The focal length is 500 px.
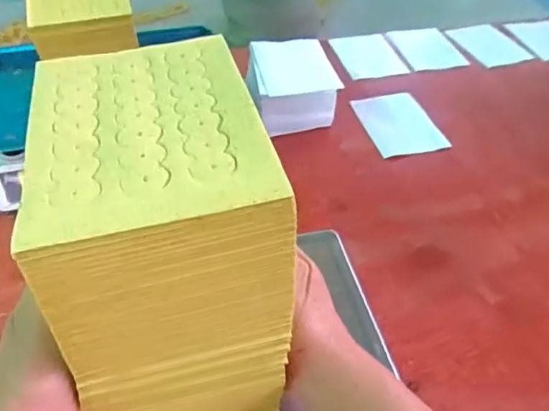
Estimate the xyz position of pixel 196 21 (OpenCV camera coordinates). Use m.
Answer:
(-0.396, -0.932, 2.553)

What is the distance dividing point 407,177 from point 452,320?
0.220 m

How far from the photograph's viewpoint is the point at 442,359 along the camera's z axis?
51.5 cm

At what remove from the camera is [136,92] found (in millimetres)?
284

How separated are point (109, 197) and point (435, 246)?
47.4 centimetres

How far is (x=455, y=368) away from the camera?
1.663 ft

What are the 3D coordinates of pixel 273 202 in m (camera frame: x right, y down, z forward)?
(0.000, -0.001, 0.218)

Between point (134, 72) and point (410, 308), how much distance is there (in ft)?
1.301

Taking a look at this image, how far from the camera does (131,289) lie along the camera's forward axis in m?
0.230

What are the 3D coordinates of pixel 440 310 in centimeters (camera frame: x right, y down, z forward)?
(18.3, 11.6, 55.3)

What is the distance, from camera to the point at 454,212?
649 mm

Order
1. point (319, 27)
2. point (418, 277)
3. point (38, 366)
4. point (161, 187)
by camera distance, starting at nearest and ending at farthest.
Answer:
point (161, 187)
point (38, 366)
point (418, 277)
point (319, 27)

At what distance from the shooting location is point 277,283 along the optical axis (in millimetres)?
254

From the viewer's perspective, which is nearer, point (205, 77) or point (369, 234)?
point (205, 77)

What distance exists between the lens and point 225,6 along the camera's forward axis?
8.292ft

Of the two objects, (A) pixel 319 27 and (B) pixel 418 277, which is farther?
(A) pixel 319 27

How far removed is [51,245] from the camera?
202 mm

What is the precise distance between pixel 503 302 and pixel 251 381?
37.1 centimetres

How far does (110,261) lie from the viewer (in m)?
0.214

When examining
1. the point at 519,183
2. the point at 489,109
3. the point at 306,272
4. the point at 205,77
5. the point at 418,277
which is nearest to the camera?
the point at 205,77

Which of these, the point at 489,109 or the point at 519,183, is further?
the point at 489,109

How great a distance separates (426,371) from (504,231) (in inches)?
8.80

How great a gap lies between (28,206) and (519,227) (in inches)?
22.91
